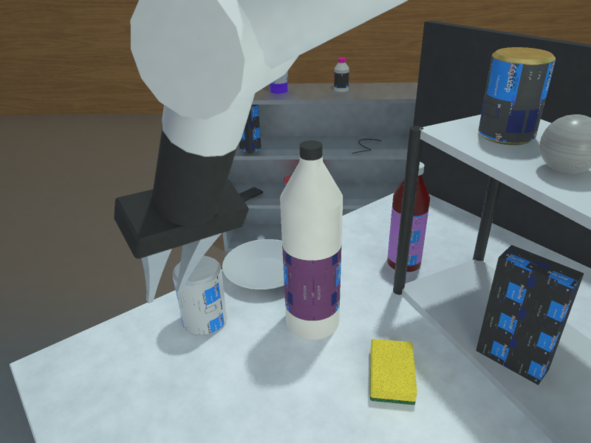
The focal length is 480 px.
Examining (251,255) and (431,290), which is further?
(251,255)

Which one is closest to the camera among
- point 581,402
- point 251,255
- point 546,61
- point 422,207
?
point 546,61

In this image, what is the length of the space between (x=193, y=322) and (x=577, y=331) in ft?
1.95

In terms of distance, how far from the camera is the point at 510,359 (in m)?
0.68

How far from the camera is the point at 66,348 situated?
0.76 meters

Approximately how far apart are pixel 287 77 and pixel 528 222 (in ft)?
4.10

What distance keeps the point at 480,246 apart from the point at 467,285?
0.286 feet

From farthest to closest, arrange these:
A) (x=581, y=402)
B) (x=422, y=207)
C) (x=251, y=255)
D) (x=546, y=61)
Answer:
(x=251, y=255) > (x=422, y=207) > (x=581, y=402) > (x=546, y=61)

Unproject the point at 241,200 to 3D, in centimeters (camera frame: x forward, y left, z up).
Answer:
(41.8, 4.7, 1.8)

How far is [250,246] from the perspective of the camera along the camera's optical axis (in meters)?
0.95

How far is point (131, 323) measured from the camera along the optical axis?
80.5 centimetres

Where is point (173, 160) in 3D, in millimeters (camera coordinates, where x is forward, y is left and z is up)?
(333, 84, 42)

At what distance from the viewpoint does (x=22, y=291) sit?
2079 millimetres

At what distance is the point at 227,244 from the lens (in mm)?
2270

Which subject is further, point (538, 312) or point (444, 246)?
point (444, 246)

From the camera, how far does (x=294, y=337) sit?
2.519 feet

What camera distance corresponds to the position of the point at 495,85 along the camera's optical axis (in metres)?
0.61

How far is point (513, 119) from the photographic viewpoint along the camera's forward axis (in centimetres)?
61.5

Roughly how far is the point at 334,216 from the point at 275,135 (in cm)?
160.3

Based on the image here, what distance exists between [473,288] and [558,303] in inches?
9.74

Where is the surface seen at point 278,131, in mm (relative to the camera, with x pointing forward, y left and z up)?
(2195, 79, 408)

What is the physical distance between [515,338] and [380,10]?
55.2cm
